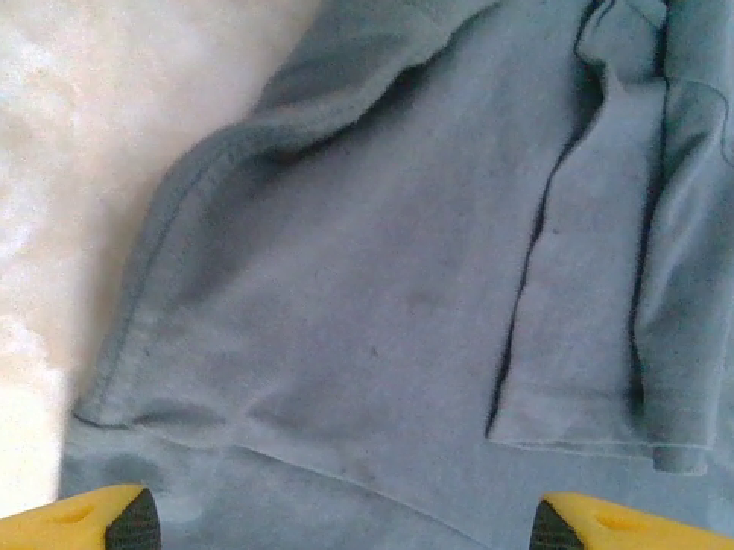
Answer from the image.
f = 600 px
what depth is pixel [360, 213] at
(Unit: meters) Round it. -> 0.19 m
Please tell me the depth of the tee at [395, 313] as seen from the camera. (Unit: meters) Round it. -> 0.20 m
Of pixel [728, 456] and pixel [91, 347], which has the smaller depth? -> pixel [91, 347]
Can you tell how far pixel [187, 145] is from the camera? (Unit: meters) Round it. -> 0.16 m
